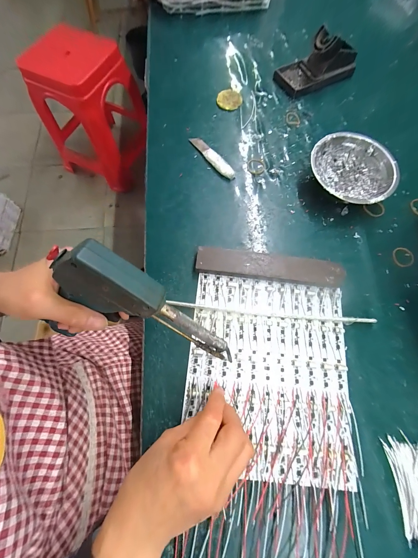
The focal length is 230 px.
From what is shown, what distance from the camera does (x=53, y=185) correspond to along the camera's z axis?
1.39 m

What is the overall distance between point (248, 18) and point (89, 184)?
118.2cm

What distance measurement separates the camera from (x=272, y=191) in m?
0.37

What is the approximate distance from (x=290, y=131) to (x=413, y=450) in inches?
19.01

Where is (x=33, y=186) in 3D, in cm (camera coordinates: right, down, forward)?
(-108.3, -56.9, 143.5)

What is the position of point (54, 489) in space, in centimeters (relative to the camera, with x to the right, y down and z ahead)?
(-14.6, 20.0, 22.1)

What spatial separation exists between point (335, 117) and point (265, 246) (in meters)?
0.29

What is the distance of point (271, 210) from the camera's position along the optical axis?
35.8 cm

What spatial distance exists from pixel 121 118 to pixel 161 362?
1471mm

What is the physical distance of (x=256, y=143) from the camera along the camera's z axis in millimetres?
398

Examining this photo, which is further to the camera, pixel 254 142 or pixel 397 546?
pixel 254 142

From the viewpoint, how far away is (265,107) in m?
0.42

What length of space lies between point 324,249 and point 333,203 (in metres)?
0.08

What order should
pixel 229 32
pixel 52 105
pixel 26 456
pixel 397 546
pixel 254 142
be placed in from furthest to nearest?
pixel 52 105 > pixel 229 32 > pixel 254 142 > pixel 397 546 > pixel 26 456

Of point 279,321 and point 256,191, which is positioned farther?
point 256,191

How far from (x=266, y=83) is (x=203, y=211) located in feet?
0.98

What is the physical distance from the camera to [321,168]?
1.230 feet

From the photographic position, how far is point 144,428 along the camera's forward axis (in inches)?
10.36

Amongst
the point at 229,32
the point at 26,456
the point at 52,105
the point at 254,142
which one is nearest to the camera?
the point at 26,456

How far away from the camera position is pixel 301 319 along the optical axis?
0.31m

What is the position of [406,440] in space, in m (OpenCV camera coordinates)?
(0.229, 0.187, 0.270)

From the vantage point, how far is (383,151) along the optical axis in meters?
0.35

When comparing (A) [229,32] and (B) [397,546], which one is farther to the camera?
(A) [229,32]
